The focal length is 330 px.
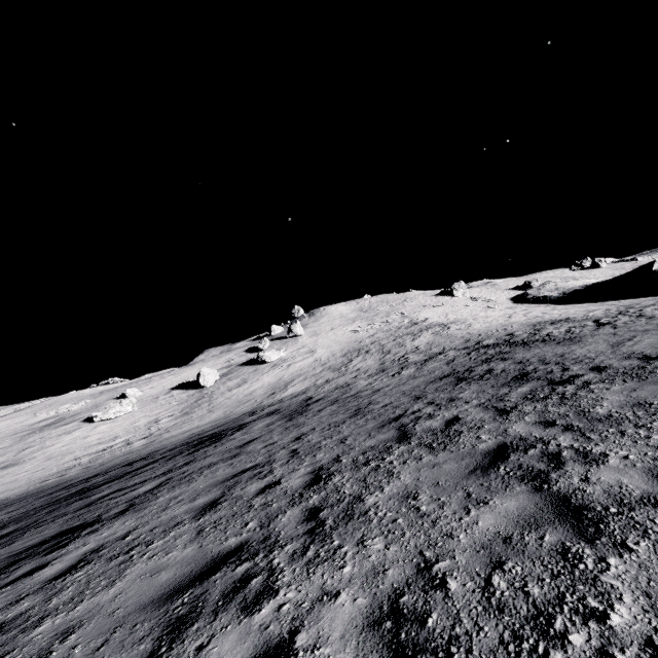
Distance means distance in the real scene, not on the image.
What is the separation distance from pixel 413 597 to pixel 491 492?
1.76 meters

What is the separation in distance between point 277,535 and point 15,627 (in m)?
3.22

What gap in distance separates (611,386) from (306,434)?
769 cm

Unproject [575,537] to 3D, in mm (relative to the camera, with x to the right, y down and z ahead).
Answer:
(2117, 1790, 2828)

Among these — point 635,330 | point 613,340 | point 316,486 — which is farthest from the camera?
point 635,330

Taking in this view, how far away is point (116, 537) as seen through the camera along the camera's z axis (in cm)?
610

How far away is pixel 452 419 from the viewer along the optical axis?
7.33 m

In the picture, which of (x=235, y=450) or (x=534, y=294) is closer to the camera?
(x=235, y=450)

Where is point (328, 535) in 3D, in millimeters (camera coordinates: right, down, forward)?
(-6, 2514, 4012)

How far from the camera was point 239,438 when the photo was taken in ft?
44.2

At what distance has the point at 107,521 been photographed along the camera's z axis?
23.8 ft

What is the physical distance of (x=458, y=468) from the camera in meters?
4.83

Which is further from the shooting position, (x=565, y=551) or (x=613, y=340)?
(x=613, y=340)

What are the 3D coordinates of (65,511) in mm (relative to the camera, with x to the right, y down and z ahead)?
(-7640, 5287, 9531)

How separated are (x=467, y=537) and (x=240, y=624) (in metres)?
2.25

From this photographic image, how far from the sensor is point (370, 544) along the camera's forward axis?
3.58 m

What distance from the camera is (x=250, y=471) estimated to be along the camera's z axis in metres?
7.95

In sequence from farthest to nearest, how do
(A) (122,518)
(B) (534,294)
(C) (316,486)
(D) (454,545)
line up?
(B) (534,294)
(A) (122,518)
(C) (316,486)
(D) (454,545)

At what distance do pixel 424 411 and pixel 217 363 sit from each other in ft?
138

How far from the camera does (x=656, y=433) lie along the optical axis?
13.8 feet

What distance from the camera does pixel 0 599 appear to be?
15.9 feet

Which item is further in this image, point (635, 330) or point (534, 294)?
point (534, 294)

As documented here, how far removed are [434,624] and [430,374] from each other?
44.3 ft
